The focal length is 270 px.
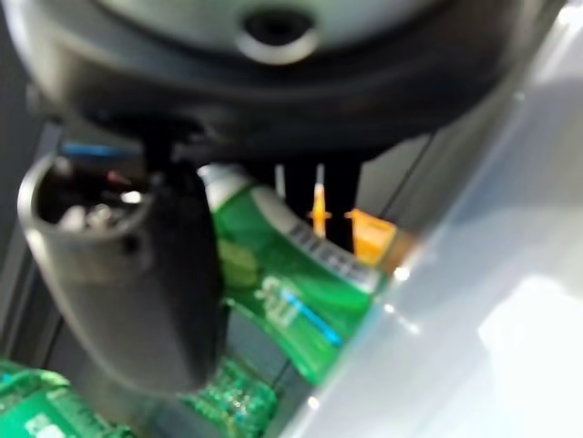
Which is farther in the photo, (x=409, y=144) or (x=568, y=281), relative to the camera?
(x=409, y=144)

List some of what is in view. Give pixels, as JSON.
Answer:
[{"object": "white cap", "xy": [220, 184]}]

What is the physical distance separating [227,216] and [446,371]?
0.077m

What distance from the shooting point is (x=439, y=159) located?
278 mm

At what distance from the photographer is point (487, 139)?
8.1 centimetres

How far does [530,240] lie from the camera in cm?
7.6

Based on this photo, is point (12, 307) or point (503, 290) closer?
point (503, 290)

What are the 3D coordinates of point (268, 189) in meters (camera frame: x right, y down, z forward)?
(-0.008, -0.014, 0.097)

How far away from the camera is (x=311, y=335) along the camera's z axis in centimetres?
8.8

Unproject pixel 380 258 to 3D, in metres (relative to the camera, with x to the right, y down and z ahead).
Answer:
(0.057, 0.019, 0.174)

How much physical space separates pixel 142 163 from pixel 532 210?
101mm

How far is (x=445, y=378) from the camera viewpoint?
7.5 cm

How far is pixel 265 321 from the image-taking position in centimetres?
8.8

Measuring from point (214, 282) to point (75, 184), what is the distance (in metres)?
0.038

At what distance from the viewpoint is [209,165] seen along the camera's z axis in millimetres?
85

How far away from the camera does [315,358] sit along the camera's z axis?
0.290ft

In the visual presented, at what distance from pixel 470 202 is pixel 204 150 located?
0.076m

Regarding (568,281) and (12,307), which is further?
(12,307)
